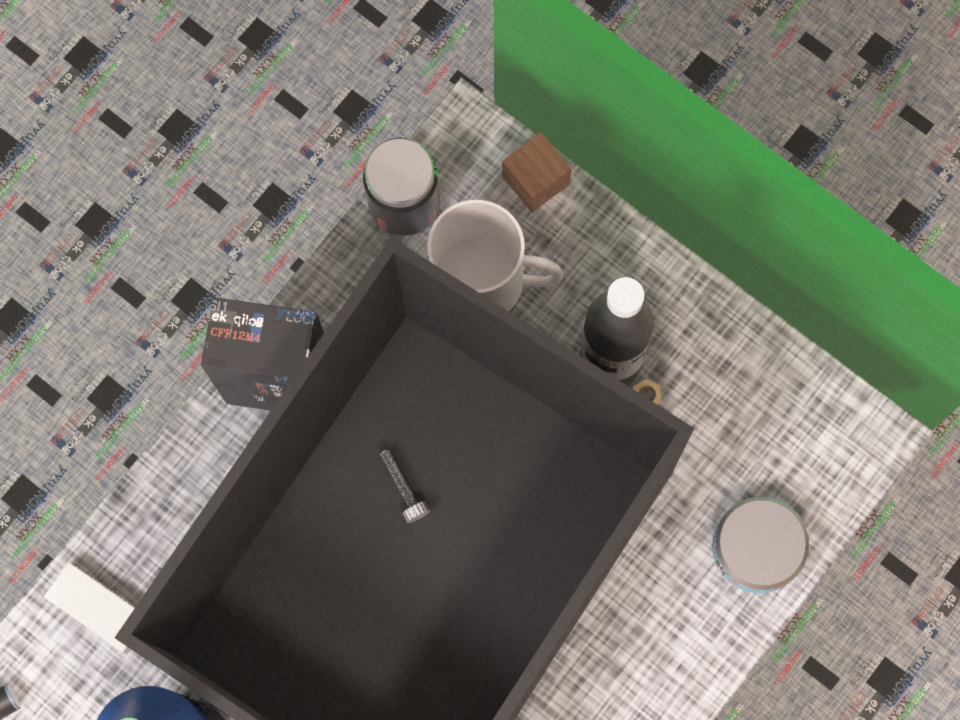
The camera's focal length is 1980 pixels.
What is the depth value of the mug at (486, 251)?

The camera is 1.9 metres from the mug at (486, 251).

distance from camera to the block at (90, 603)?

The camera is 1.8 metres from the block at (90, 603).

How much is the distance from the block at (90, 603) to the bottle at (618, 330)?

roughly 0.5 metres

